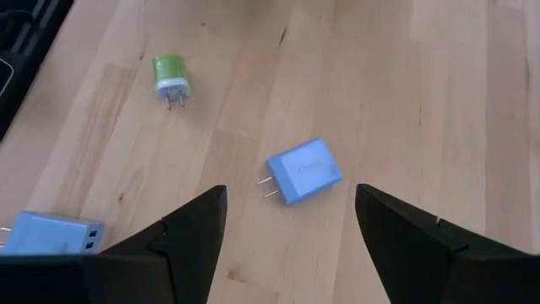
Input: To grasp the blue plug block at (x=302, y=168), what opening width is needed? Roughly is fine.
Output: 5 cm.
